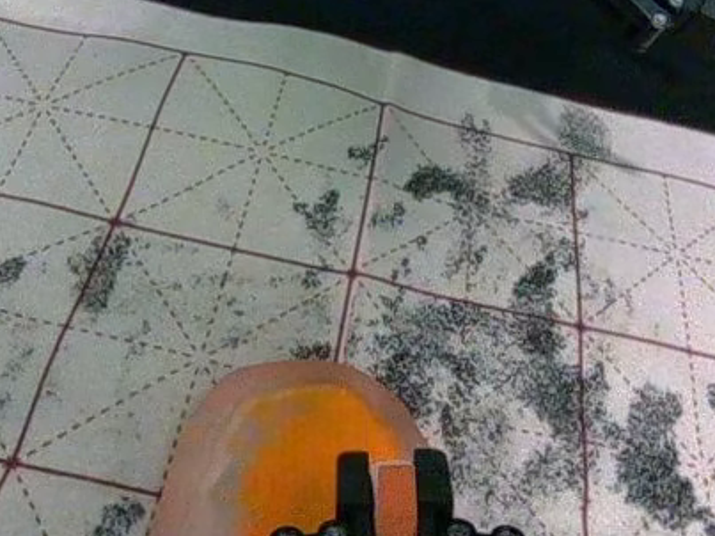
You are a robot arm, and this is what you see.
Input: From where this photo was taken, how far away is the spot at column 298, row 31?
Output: 35.6 cm
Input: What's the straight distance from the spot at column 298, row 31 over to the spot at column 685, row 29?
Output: 18.8 cm
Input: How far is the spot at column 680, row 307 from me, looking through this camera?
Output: 30.8 cm
